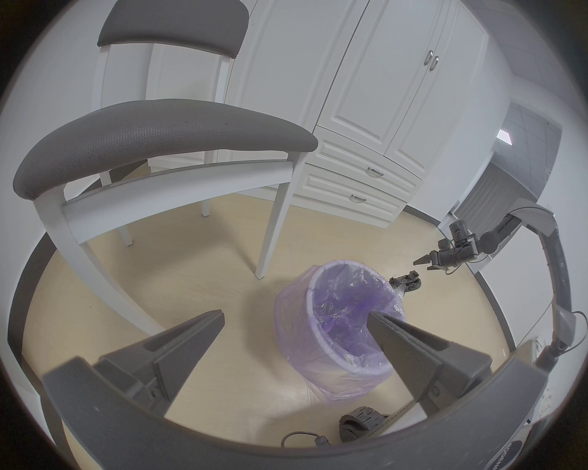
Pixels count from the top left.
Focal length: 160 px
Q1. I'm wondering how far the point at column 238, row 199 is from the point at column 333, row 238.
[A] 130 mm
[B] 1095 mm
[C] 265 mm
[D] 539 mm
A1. [D] 539 mm

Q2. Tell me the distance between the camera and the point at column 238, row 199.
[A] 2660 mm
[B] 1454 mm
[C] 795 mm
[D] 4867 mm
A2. [C] 795 mm

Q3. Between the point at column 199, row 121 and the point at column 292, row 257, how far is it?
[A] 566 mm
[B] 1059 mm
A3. [A] 566 mm

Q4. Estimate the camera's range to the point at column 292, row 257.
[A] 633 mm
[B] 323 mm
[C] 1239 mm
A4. [A] 633 mm

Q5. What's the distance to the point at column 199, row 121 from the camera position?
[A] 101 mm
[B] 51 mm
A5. [A] 101 mm

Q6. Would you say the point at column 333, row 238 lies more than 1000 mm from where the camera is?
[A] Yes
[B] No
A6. [B] No

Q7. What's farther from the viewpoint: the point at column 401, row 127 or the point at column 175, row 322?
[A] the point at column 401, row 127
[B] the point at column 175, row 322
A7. [A] the point at column 401, row 127

